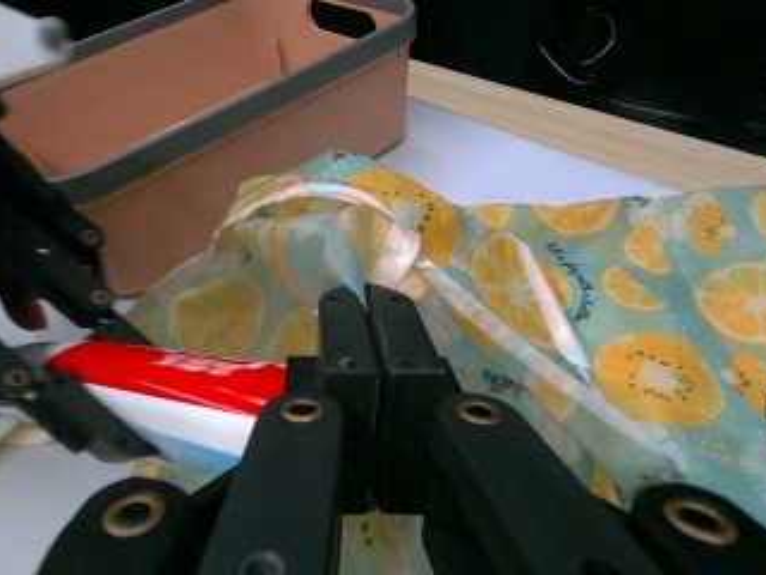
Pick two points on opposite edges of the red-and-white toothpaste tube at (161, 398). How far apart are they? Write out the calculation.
Actual size ≈ 2.8 cm
Endpoints: (155, 444), (168, 351)
Apparent size = √((168 - 155)² + (444 - 351)²) = 94 px
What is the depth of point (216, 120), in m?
0.272
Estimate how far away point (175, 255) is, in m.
0.312
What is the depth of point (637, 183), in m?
0.316
